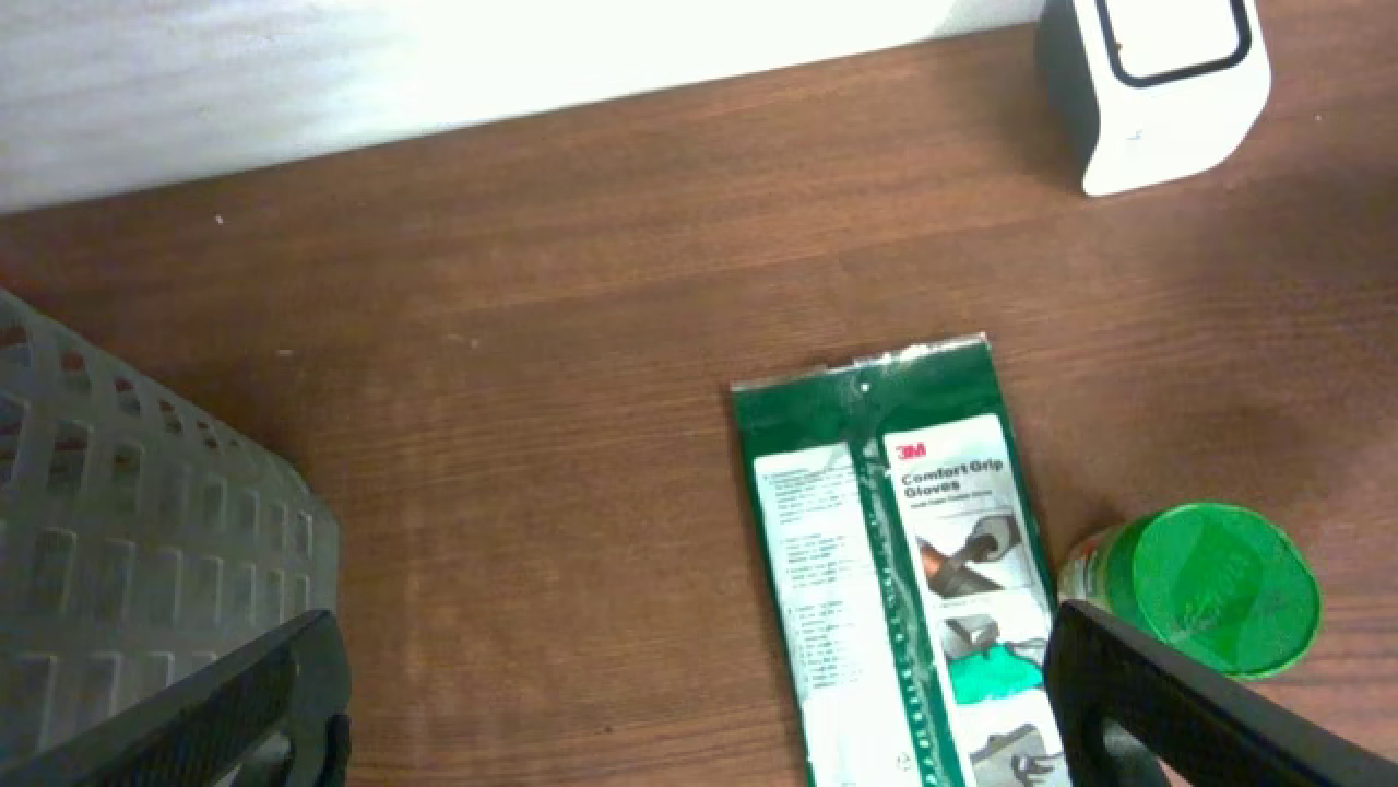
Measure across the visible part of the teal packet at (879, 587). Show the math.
True size ≈ 13.3 cm
Edges: (778, 609), (1043, 554)
Size in pixels = sqrt((1043 - 778)^2 + (609 - 554)^2) = 271 px
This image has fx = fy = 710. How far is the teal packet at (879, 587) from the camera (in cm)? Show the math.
Depth = focal length * true size / size in pixels = 710 * 13.3 / 271 = 34.8 cm
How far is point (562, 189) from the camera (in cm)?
47.0
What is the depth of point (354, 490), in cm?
41.4
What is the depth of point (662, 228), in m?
0.451
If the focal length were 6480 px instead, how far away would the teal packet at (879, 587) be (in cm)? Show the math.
Depth = focal length * true size / size in pixels = 6480 * 13.3 / 271 = 318.0 cm
